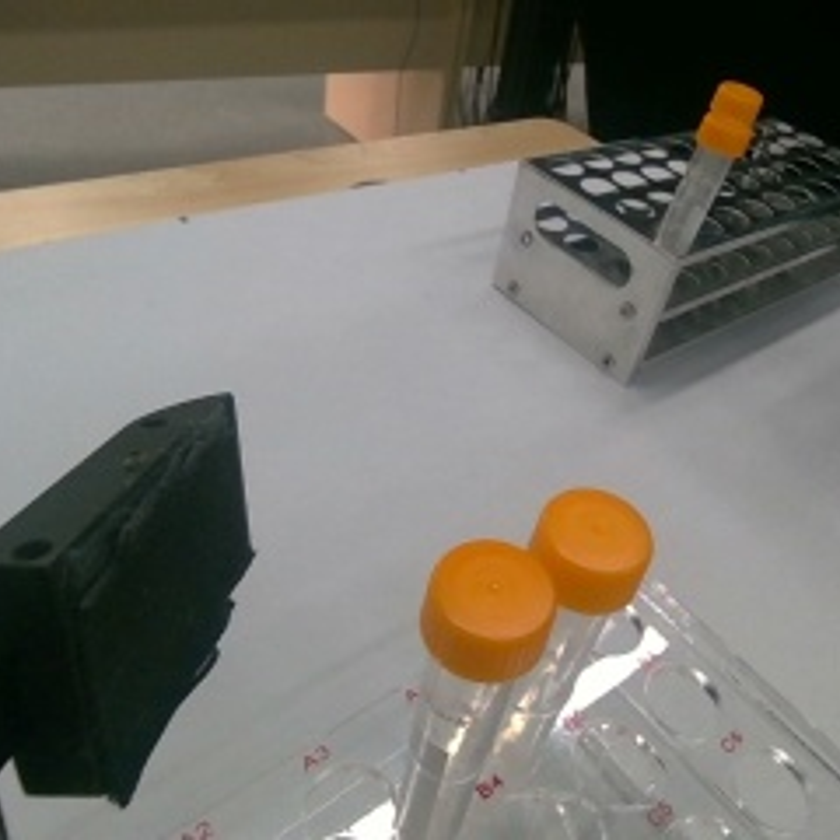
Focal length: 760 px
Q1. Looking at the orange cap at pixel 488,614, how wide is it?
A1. about 1.9cm

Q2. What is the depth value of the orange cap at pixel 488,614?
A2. about 11.6cm

